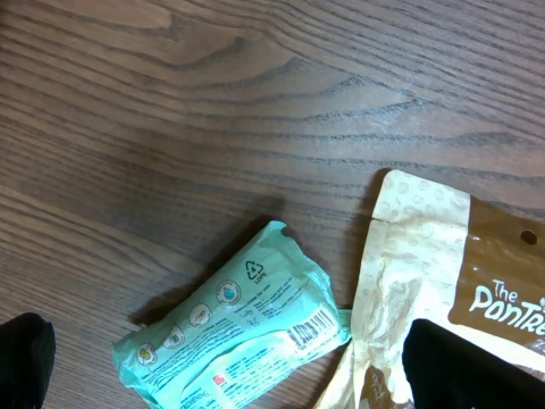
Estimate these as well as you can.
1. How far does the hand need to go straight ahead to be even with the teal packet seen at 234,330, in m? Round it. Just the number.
0.08
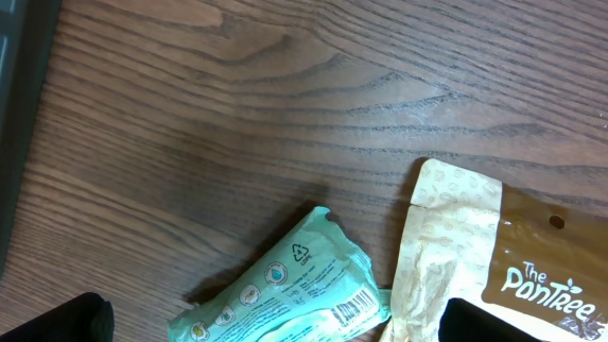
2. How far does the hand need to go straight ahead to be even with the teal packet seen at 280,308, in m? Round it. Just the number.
0.08
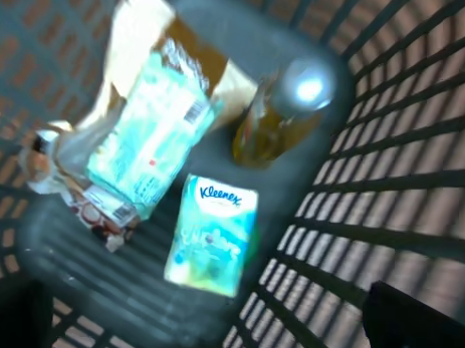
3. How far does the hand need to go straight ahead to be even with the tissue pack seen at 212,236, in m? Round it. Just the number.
0.11
